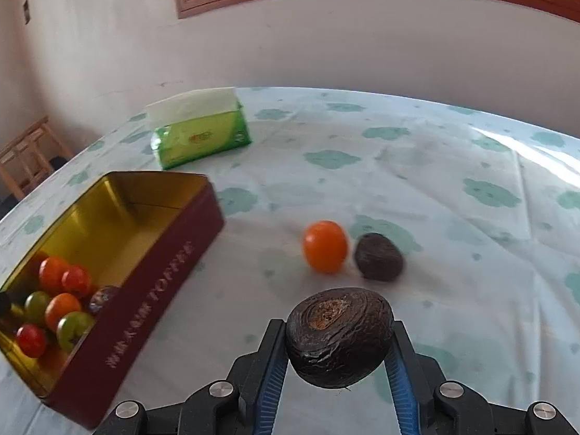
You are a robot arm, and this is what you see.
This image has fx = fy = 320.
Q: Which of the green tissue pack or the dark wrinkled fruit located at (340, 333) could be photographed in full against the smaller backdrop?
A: the dark wrinkled fruit
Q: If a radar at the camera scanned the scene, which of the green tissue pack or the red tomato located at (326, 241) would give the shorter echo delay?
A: the red tomato
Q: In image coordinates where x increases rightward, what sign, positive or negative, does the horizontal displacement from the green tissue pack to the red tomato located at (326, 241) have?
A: positive
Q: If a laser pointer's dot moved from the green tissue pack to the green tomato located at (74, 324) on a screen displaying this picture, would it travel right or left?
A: left
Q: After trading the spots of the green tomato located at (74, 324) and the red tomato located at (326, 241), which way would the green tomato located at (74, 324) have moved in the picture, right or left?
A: right
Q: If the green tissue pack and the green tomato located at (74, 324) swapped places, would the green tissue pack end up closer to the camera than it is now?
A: yes
